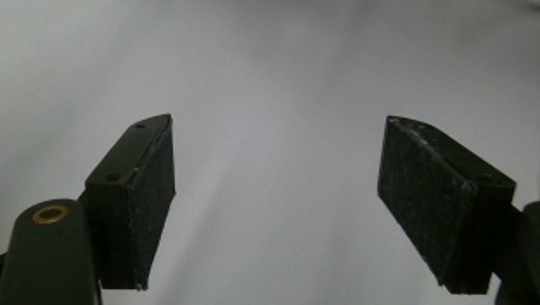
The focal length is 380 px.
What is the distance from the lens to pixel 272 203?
194 millimetres

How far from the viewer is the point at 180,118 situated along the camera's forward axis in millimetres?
196

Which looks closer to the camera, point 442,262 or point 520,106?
point 442,262

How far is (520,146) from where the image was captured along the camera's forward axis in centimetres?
26.5

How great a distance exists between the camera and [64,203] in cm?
6.8

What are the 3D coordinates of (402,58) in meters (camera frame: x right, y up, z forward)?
(0.091, 0.066, 0.265)

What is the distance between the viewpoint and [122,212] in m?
0.069

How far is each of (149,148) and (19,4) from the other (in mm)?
177

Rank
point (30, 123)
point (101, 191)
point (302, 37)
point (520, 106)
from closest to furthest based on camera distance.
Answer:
1. point (101, 191)
2. point (30, 123)
3. point (302, 37)
4. point (520, 106)

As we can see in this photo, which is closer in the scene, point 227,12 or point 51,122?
point 51,122

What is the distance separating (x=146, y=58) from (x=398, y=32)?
0.180 meters

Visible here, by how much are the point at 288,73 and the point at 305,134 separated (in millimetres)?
41

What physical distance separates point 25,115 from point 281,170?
131mm

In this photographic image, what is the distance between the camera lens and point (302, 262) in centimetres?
18.6

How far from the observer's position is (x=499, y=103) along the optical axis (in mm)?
276

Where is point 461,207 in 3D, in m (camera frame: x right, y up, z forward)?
(0.036, -0.010, 0.075)

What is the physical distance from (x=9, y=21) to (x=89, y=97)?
6.4cm

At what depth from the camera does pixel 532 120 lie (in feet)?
0.916

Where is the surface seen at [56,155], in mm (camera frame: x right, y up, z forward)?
(-101, -1, 170)

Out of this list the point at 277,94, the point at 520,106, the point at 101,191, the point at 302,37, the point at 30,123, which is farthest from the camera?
the point at 520,106

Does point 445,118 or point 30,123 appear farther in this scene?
point 445,118

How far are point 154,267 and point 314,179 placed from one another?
93 millimetres

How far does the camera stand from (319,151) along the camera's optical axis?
21.5 centimetres
